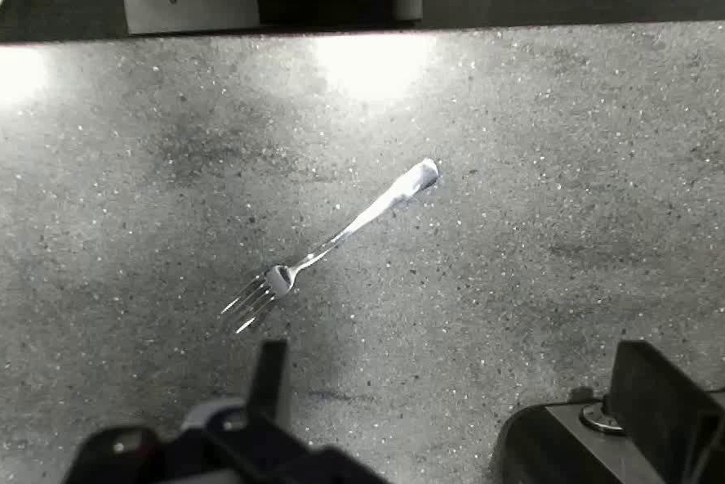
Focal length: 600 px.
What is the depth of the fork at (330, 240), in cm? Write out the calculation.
Physical size ≈ 20.0 cm
Edges: (224, 323), (433, 161)
Apparent size = sqrt((433 - 224)^2 + (323 - 161)^2) = 264 px
Distance = focal length * physical size / apparent size = 600 * 20.0 / 264 = 45.5 cm
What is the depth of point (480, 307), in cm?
48.3
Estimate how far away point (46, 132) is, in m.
0.413
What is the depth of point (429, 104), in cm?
43.8
